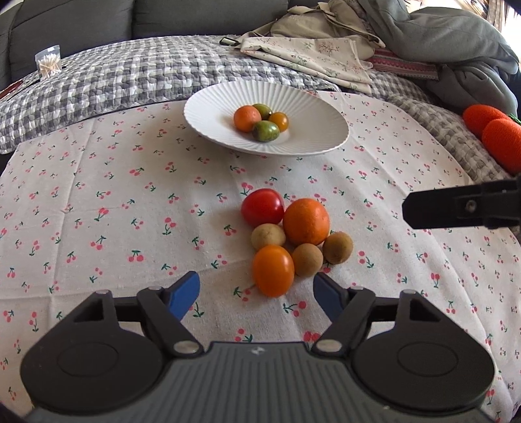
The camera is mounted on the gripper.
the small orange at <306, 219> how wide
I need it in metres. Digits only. 0.039
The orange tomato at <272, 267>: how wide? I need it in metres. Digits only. 0.030
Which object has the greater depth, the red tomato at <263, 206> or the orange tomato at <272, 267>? red tomato
